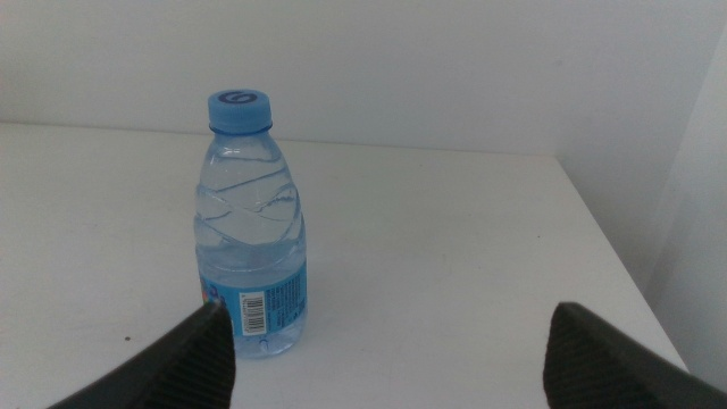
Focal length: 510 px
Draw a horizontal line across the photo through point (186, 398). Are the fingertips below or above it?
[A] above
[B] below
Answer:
A
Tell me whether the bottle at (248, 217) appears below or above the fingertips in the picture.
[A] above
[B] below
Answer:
A
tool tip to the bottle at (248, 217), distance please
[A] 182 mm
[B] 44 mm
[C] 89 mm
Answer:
A
